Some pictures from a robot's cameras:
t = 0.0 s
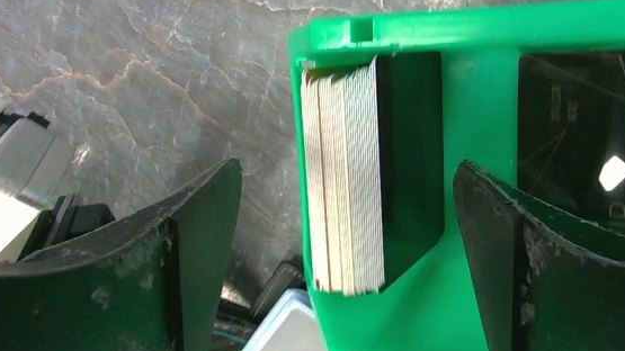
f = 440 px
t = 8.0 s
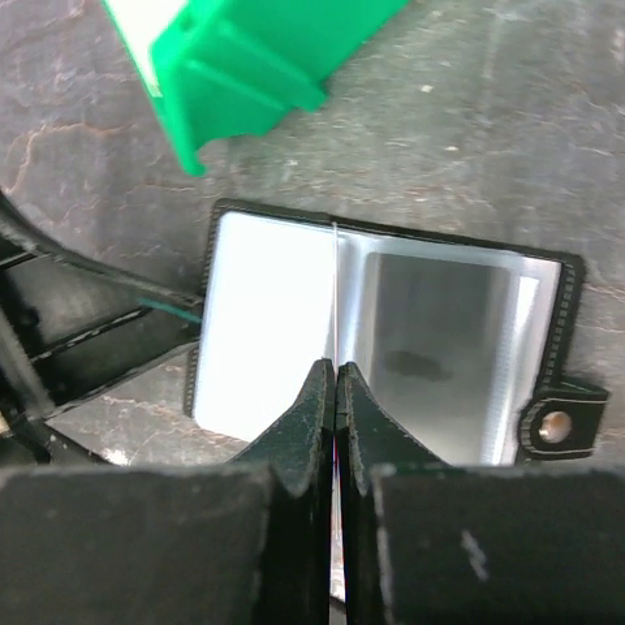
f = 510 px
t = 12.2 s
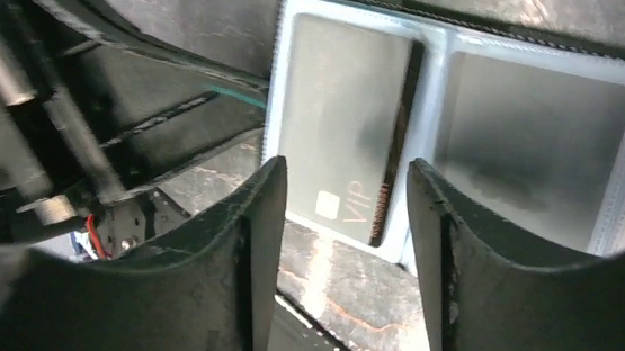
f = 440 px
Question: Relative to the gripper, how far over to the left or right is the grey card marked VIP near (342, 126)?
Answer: Left 0.1 cm.

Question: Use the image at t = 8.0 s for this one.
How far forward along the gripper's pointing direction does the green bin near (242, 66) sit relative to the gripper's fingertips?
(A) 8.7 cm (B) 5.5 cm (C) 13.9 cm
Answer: A

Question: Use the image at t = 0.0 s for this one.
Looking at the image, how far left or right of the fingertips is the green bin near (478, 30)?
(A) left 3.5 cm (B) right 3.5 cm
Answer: B

